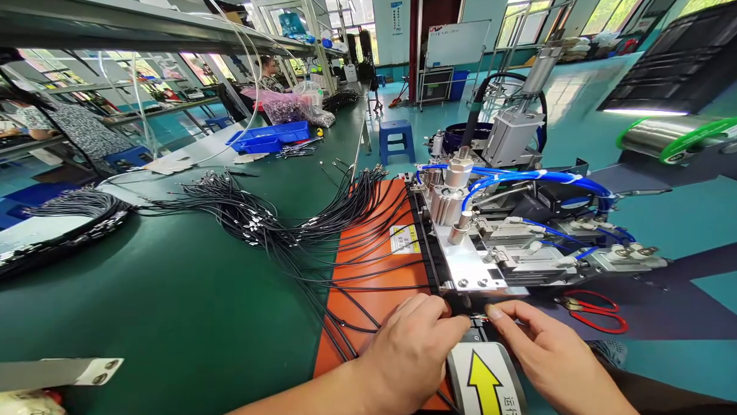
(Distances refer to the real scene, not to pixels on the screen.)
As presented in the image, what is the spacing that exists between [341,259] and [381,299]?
109mm

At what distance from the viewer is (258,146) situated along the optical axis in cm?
83.4

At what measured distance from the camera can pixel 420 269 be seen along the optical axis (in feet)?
0.98

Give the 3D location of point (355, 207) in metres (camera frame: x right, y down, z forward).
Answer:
(-0.028, 0.000, 0.441)

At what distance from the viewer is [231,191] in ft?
1.94

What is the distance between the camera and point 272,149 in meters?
0.85

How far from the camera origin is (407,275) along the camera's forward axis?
11.58 inches

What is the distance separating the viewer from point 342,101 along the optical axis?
4.917 feet

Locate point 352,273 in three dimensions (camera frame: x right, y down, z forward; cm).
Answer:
(-2.5, 14.4, 31.1)

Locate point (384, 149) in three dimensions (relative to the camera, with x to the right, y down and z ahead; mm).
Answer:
(174, -814, 1987)

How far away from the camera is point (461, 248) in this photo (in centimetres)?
23.9

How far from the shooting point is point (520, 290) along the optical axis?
0.23m

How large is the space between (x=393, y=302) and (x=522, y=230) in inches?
9.84

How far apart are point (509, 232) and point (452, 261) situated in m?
0.15

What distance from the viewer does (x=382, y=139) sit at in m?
1.97
